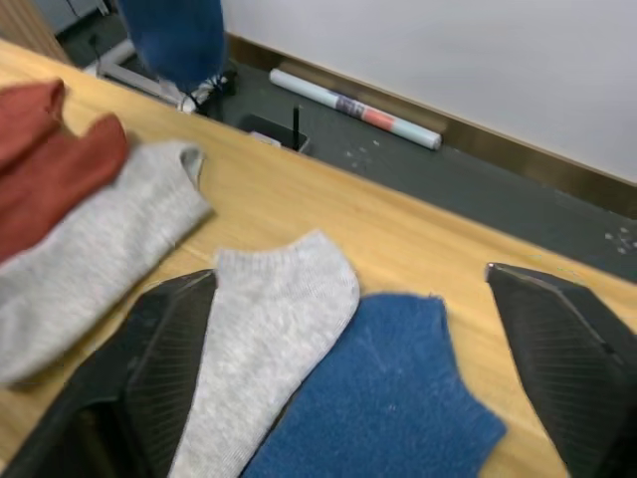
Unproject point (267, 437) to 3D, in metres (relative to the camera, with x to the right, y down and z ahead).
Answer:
(-0.024, 0.095, 0.183)

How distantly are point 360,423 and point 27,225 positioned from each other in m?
0.251

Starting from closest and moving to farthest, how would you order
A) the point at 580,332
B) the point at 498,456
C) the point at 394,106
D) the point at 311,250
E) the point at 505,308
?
the point at 580,332 → the point at 505,308 → the point at 498,456 → the point at 311,250 → the point at 394,106

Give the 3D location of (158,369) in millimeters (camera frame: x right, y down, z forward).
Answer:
(-28, 23, 68)

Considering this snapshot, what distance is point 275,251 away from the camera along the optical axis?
0.235m

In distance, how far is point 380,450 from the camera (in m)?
0.174

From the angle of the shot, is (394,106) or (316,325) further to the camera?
(394,106)

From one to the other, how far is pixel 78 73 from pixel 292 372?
1.135 ft

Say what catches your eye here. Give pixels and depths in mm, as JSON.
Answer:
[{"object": "tube", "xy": [353, 106], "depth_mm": 1180}]

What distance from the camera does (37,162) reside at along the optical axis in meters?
0.288

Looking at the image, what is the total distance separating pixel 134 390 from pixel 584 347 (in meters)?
0.075

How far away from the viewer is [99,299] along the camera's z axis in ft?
0.741

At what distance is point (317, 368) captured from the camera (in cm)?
19.6

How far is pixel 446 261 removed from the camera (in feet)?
0.741

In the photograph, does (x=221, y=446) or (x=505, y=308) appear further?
(x=221, y=446)

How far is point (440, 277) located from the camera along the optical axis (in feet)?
0.723

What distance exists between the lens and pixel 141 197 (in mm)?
262

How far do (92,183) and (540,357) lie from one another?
290mm
